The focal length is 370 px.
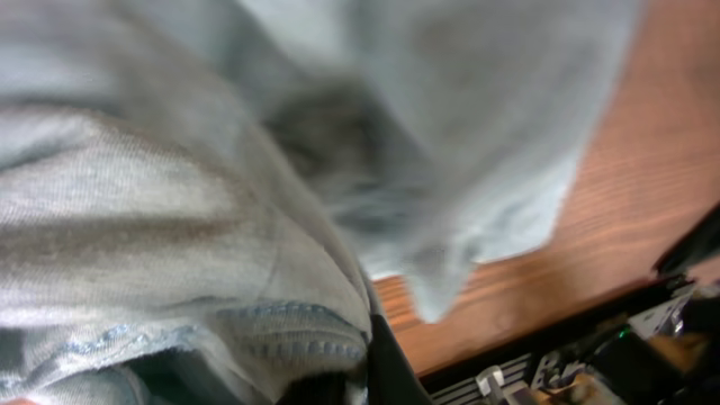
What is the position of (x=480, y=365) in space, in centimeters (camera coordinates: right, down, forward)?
(12.1, 16.3, 36.7)

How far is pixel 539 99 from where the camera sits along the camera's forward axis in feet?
0.657

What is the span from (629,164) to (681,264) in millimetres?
217

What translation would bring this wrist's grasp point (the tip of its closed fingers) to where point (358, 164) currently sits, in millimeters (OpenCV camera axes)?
(0, -53, 91)

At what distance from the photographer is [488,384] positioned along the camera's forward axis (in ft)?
1.192

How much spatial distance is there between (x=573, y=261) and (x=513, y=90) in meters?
0.225

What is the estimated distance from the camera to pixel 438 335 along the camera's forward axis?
329mm

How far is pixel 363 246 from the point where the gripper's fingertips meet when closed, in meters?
0.119

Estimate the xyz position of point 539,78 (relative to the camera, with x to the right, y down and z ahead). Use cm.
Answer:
(9.5, -6.7, 19.4)

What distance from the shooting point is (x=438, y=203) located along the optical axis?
0.701 ft

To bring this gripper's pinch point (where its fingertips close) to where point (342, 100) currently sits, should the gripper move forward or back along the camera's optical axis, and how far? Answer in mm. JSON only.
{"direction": "forward", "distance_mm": 74}

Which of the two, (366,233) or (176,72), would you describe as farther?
(366,233)

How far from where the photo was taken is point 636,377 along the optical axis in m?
0.363

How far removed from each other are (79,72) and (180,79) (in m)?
0.032

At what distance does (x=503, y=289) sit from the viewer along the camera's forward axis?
12.87 inches

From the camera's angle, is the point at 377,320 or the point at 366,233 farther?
the point at 366,233

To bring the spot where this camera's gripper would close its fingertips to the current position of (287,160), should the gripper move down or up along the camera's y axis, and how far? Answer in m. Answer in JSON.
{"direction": "up", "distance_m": 0.054}

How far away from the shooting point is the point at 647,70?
0.803ft

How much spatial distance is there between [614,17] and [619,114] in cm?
7.6

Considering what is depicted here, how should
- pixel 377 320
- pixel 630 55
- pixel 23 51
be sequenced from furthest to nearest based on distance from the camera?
pixel 630 55, pixel 23 51, pixel 377 320

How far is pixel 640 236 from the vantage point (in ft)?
1.202

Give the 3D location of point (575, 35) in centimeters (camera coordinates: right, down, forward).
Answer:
(11.1, -8.7, 18.7)

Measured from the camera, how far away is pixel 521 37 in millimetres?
179

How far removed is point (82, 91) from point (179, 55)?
36 millimetres

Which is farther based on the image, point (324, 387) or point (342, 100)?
point (342, 100)

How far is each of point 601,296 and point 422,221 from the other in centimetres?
31.6

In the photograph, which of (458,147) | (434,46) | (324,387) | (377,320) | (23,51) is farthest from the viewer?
(458,147)
